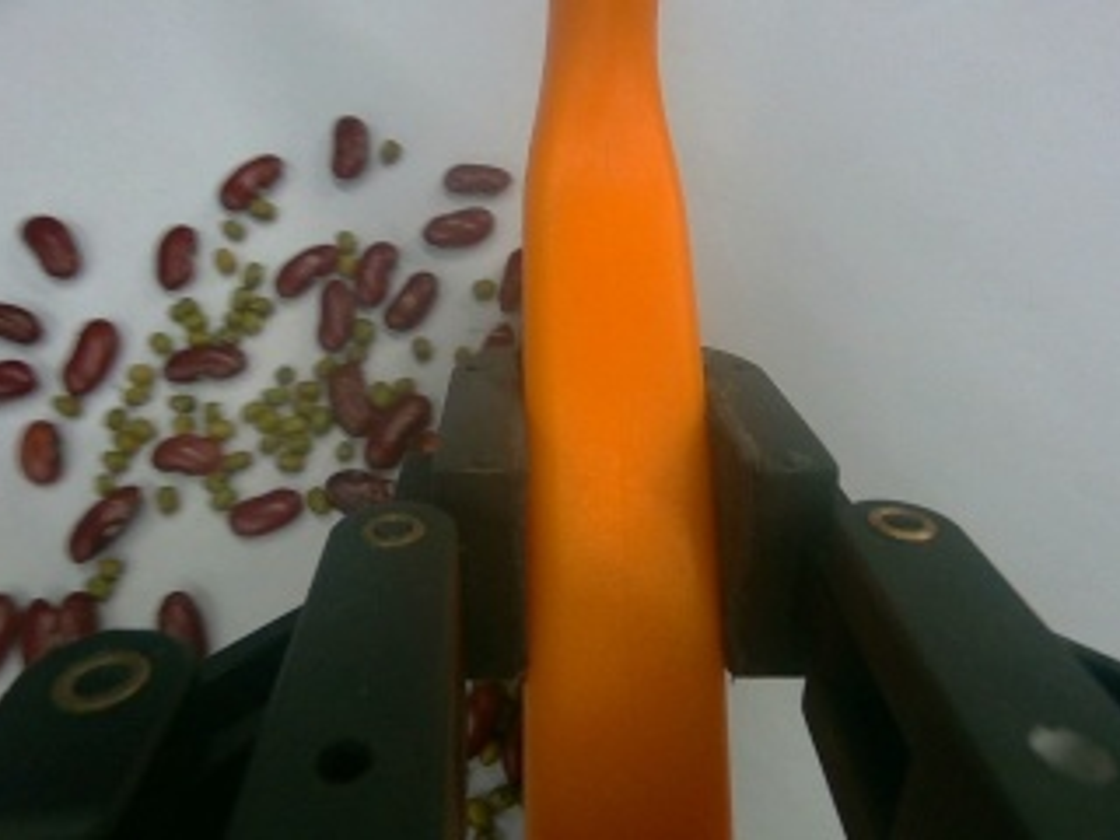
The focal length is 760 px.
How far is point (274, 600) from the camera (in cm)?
14.5
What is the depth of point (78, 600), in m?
0.139
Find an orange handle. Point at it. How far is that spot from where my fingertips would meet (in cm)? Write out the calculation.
Where the fingertips would meet: pixel (604, 464), depth ≈ 11.2 cm
Orange handle: pixel (624, 680), depth ≈ 7.5 cm
Ahead = object depth - fingertip depth = 7.5 - 11.2 = -3.7 cm
Right of the fingertips ≈ -0.1 cm
Down from the fingertips ≈ 1.9 cm
Total distance = sqrt(ahead^2 + right^2 + down^2) = sqrt((-3.7)^2 + (-0.1)^2 + 1.9^2) = 4.2 cm
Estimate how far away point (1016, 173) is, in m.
0.199
